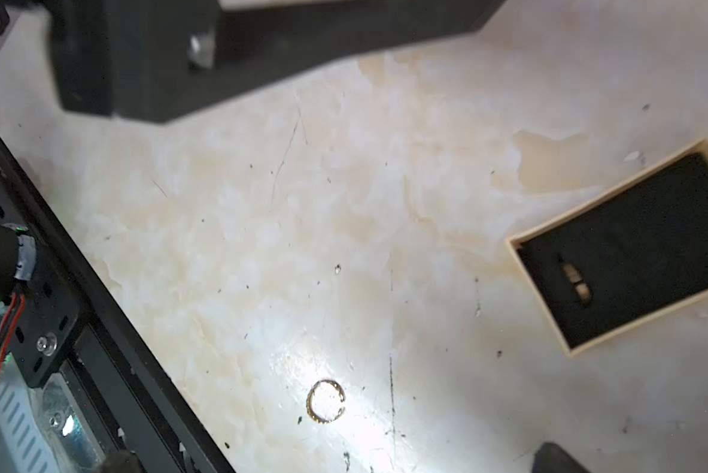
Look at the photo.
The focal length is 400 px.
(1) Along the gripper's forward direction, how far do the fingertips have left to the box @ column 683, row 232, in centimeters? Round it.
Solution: 7 centimeters.
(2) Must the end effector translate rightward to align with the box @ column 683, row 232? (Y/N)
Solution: Y.
